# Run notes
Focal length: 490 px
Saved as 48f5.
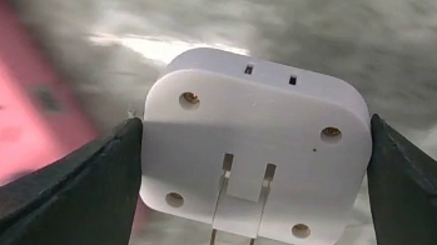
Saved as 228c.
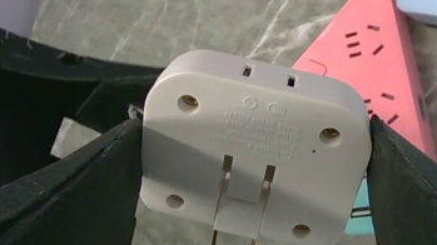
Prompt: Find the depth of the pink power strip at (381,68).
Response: Around 11.4 inches

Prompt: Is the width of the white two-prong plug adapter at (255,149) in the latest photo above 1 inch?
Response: Yep

